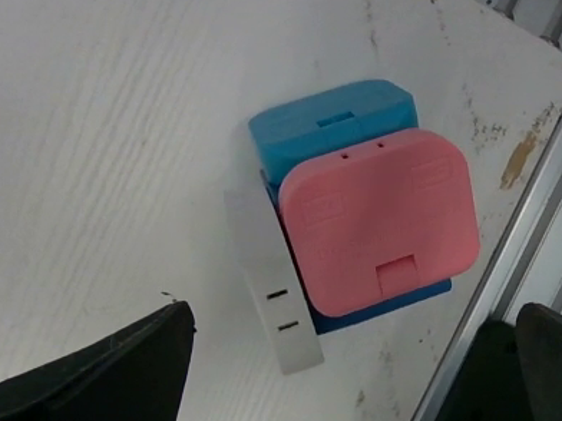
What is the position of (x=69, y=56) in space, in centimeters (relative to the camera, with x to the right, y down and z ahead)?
(-8.8, -6.4, 25.6)

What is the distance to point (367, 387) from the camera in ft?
0.918

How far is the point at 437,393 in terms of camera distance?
0.282 metres

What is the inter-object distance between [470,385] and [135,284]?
0.572ft

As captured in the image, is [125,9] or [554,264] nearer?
[125,9]

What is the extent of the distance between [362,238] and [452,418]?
0.150 m

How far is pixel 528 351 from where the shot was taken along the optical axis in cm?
13.2

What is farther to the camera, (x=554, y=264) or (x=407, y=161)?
(x=554, y=264)

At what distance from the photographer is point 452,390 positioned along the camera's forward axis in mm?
282

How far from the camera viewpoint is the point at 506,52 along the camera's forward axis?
0.265 meters

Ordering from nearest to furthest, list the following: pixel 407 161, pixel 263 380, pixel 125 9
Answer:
pixel 407 161 → pixel 125 9 → pixel 263 380

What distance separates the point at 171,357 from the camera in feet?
0.446

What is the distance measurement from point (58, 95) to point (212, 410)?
15.9 cm

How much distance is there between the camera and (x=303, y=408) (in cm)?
27.9

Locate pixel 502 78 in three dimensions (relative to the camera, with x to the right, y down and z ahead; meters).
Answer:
(0.107, -0.065, 0.266)

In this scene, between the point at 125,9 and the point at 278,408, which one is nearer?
the point at 125,9

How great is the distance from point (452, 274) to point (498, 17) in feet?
0.456

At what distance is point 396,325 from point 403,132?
0.402 feet

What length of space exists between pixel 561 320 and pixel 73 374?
100mm

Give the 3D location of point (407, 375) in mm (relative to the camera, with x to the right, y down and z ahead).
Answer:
(65, 85, 281)

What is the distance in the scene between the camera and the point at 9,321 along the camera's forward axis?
26.6 centimetres

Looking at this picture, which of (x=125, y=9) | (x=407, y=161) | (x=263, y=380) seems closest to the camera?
(x=407, y=161)

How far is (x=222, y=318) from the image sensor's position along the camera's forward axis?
27.1 centimetres
